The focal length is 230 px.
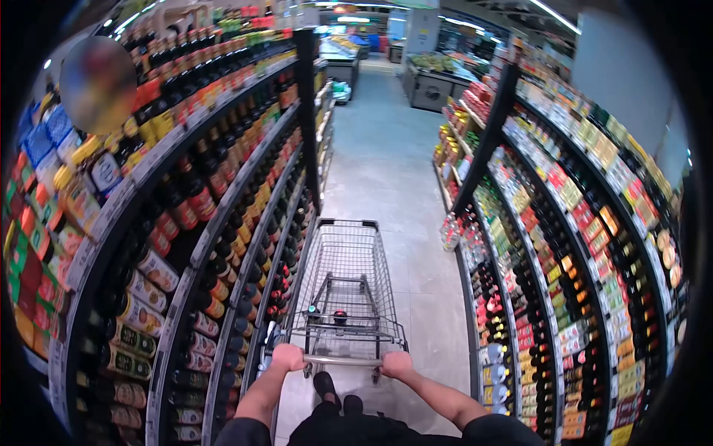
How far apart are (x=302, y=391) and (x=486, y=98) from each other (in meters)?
2.96

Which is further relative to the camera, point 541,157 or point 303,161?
point 303,161

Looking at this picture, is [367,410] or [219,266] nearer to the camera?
[219,266]

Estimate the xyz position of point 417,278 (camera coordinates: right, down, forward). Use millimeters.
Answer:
(538, 422, 1785)

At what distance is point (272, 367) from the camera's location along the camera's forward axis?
1.663ft

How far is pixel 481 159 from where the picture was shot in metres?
1.60

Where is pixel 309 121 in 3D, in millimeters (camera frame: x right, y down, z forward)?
(-317, -789, 1543)

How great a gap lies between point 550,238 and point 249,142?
1474 millimetres

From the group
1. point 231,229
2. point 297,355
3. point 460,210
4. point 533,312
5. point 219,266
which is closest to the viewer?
point 297,355

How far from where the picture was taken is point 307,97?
137.6cm

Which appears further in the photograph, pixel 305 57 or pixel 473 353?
pixel 473 353

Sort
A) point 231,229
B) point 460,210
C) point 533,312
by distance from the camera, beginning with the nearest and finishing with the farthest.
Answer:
point 231,229
point 533,312
point 460,210

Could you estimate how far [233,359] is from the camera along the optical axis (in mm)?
742

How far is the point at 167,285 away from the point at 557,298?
1.51 metres

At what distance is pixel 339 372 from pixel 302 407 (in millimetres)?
369

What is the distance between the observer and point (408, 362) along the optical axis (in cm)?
57.9

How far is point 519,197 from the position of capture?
3.687 feet

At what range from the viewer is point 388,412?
44.94 inches

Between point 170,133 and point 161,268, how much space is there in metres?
0.31

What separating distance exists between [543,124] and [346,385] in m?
2.08

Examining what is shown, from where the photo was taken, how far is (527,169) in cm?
105.5

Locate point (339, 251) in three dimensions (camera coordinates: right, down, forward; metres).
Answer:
(-0.078, 0.156, 1.445)

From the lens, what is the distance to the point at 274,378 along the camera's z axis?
0.45m
